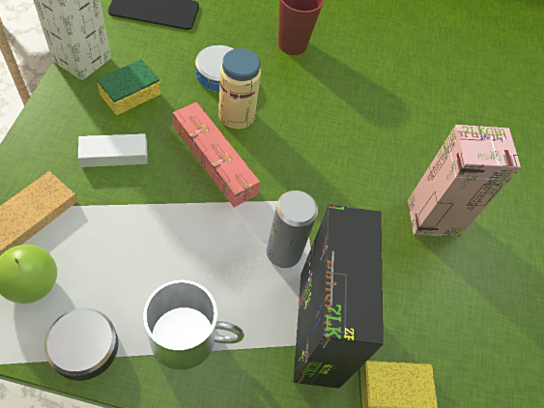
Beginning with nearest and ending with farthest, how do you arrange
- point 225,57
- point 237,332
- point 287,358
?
point 237,332 < point 287,358 < point 225,57

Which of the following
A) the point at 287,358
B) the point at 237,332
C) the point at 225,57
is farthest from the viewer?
the point at 225,57

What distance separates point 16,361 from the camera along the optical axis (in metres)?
0.669

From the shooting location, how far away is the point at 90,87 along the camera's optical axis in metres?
0.910

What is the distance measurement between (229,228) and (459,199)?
331mm

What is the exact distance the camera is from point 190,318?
719 mm

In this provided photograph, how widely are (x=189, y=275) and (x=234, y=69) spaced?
0.308 m

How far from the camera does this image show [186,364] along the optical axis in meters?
0.665

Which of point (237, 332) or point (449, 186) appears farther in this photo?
point (449, 186)

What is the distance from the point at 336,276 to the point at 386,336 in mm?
229

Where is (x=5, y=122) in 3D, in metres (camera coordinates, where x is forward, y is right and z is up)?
(1.662, -0.828, 0.253)

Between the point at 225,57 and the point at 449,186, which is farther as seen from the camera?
the point at 225,57

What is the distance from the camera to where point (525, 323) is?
30.57 inches

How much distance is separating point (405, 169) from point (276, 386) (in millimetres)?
418

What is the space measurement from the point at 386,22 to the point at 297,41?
22.8cm

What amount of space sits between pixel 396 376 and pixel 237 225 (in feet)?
1.011

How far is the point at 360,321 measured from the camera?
539 mm

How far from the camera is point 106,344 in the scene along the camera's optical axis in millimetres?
658

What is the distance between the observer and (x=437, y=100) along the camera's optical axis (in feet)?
3.242

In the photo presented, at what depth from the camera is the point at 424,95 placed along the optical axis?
3.251 ft

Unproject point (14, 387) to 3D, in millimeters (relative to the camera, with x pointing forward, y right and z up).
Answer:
(1272, -617, -438)

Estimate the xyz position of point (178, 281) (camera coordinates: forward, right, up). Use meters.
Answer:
(0.650, -0.114, -0.095)

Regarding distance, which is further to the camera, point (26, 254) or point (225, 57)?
point (225, 57)
